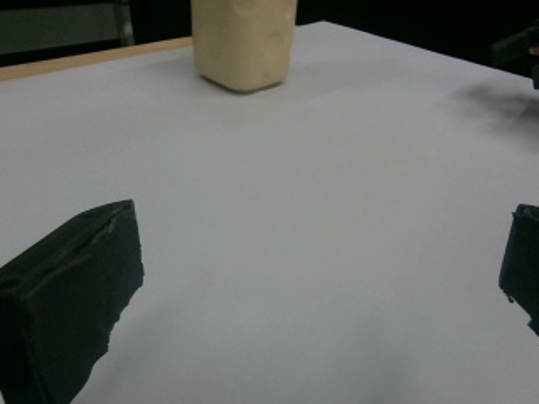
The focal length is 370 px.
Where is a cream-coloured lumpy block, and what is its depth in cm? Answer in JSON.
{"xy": [243, 29], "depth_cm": 33.0}
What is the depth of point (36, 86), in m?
0.344
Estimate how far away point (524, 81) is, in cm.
51.0
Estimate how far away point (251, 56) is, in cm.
34.8
